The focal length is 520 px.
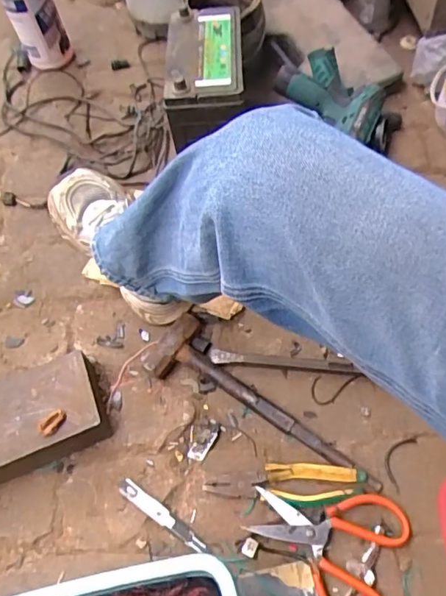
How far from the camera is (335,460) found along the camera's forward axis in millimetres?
681

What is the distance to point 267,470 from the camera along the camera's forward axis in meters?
0.68

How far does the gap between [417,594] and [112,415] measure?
0.44 meters

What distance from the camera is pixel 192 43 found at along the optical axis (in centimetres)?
75.5

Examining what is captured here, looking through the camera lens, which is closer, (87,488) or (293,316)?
(293,316)

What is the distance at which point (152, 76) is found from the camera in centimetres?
96.4

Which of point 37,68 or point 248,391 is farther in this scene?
point 37,68

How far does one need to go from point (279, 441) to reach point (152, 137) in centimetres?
55.0

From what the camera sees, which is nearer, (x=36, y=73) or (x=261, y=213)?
(x=261, y=213)

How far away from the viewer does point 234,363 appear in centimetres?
75.2

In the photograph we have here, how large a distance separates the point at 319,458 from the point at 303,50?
2.447 ft

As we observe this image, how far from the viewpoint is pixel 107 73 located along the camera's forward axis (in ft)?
3.20

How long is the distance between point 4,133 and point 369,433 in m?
0.80

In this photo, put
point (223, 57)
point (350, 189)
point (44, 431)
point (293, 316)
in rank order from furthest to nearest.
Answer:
point (223, 57) → point (44, 431) → point (293, 316) → point (350, 189)

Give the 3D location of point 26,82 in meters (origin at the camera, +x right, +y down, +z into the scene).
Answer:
(-0.369, -0.407, 0.976)

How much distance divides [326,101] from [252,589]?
0.72 metres

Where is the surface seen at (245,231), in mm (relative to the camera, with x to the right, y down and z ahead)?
(16, -47, 361)

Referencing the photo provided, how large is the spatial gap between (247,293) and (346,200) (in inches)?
4.14

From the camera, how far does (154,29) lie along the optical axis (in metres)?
0.96

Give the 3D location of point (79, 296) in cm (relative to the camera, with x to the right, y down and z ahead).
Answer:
(-22.2, -0.4, 81.8)

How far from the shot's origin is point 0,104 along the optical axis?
960 mm

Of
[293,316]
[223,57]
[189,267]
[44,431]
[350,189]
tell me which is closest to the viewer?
[350,189]

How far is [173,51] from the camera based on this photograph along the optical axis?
0.74 m
